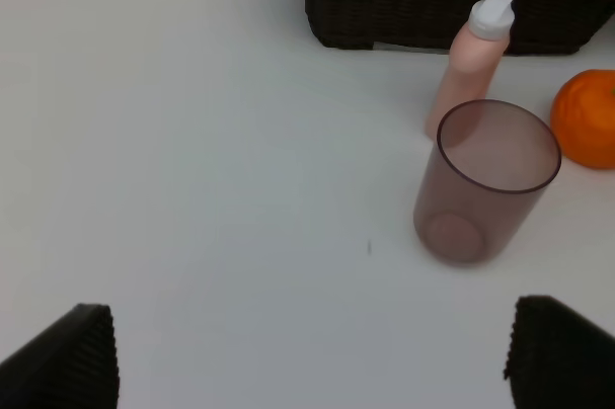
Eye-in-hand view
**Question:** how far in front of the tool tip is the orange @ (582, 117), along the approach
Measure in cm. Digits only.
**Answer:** 31.2

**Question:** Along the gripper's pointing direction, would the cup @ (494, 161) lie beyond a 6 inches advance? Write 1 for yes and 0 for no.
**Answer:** 1

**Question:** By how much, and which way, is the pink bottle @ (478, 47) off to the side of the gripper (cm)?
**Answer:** 11.8 to the right

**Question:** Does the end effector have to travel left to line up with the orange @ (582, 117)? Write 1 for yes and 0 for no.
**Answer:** 0

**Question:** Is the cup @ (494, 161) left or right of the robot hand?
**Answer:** right

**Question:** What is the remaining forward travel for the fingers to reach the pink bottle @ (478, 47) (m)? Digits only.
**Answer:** 0.300

